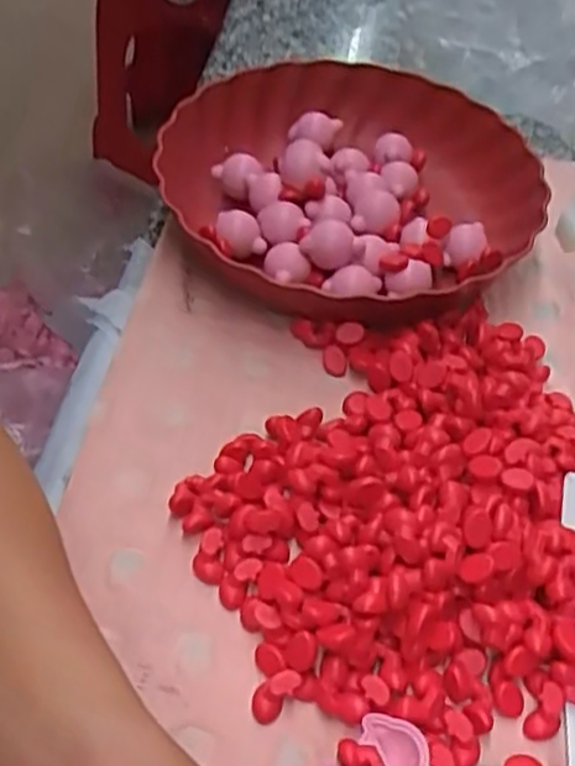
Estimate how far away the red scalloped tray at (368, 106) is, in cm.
55.8
